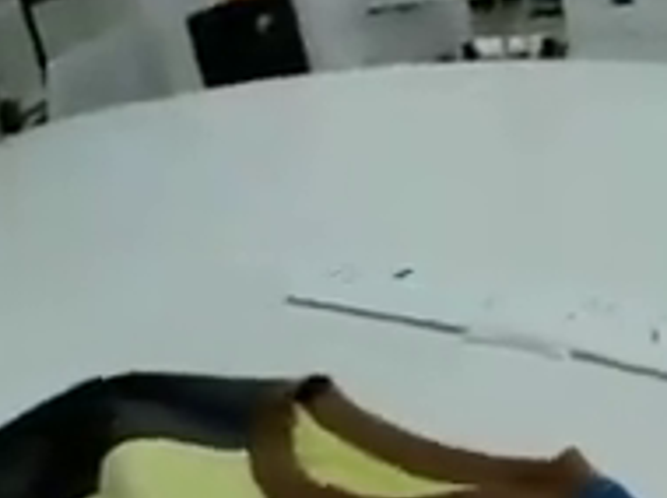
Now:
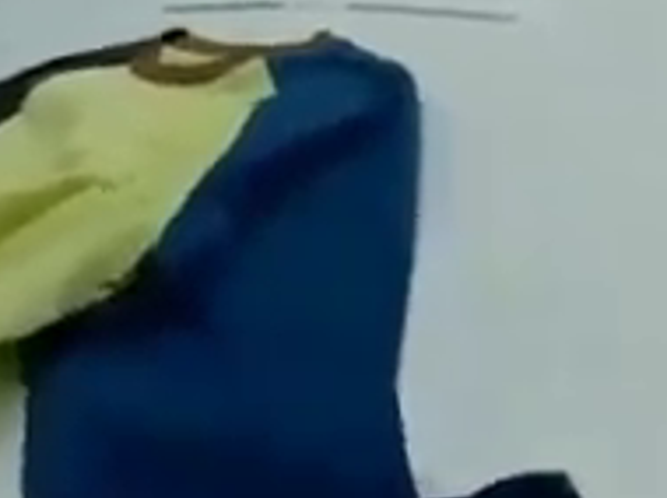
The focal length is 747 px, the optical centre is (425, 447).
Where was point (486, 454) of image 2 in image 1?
out of view
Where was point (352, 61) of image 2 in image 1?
out of view
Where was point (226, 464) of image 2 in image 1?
out of view
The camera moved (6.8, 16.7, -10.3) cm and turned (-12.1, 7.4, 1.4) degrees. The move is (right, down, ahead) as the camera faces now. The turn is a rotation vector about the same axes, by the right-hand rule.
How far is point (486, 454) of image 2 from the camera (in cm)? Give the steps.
Match in image 1: out of view, so can't triangulate
Depth by eye ≈ 18.0 cm
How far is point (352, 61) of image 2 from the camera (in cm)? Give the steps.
Match in image 1: out of view, so can't triangulate
Depth by eye ≈ 30.1 cm
